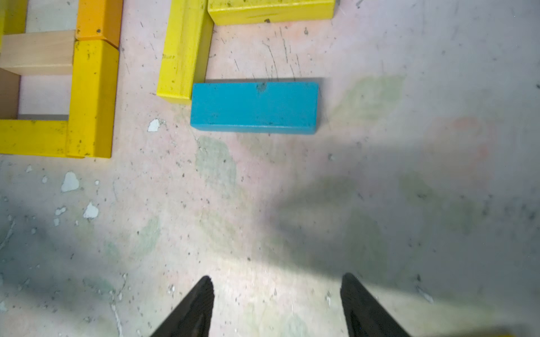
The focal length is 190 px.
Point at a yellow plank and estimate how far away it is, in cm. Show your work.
Position in the image: (229, 12)
Opposite edges: (208, 12), (333, 12)
Size in the image = 333 − 208 = 125 px
Actual size ≈ 9.1 cm
Depth = focal length × actual size ÷ size in the image = 190 × 9.1 ÷ 125 = 13.8 cm
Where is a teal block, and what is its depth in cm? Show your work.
Position in the image: (263, 107)
Opposite edges: (191, 105), (316, 108)
Size in the image = √((316 − 191)² + (108 − 105)²) = 125 px
Actual size ≈ 9.0 cm
Depth = focal length × actual size ÷ size in the image = 190 × 9.0 ÷ 125 = 13.7 cm
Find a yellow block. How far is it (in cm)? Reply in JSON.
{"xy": [184, 61], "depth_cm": 14.3}
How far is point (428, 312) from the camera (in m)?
0.12
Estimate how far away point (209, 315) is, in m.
0.09
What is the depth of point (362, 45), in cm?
13.4
